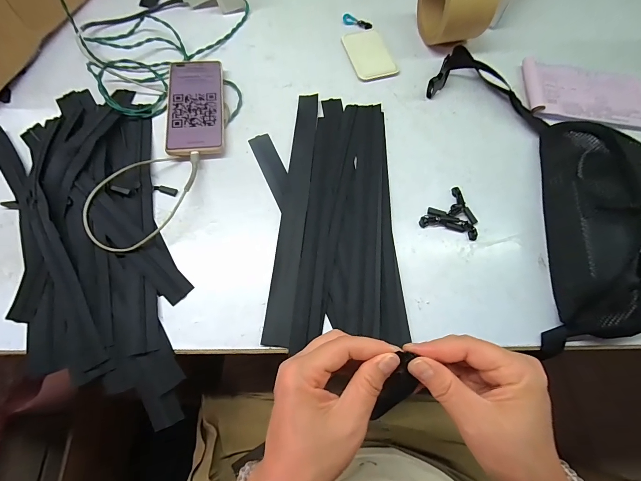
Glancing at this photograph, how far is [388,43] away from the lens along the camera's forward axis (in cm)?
52.1

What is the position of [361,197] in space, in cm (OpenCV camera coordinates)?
(5.4, -5.7, 40.4)

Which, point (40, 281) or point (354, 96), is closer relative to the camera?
point (40, 281)

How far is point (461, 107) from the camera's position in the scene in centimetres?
46.5

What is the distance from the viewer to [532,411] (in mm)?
205

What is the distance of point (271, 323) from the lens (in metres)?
0.35

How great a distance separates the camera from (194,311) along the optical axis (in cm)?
35.1

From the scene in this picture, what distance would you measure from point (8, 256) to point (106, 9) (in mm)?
598

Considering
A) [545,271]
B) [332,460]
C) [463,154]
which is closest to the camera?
[332,460]

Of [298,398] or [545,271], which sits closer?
[298,398]

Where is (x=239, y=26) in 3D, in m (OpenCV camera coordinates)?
(-0.136, -0.360, 0.517)

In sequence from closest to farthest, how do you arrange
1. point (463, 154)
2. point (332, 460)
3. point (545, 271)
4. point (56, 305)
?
point (332, 460), point (56, 305), point (545, 271), point (463, 154)

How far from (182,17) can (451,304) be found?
0.63 metres

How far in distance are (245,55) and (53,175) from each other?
32.3 centimetres

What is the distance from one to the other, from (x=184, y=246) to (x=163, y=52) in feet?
1.12

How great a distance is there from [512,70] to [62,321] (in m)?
0.70

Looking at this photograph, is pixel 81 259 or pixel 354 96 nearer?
pixel 81 259

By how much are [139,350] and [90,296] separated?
0.08 meters

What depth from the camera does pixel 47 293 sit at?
13.56 inches

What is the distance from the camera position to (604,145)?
1.214 feet

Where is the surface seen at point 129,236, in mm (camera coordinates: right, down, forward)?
(-225, -5, 364)

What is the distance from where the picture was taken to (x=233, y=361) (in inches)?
19.26

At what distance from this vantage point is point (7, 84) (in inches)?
17.46
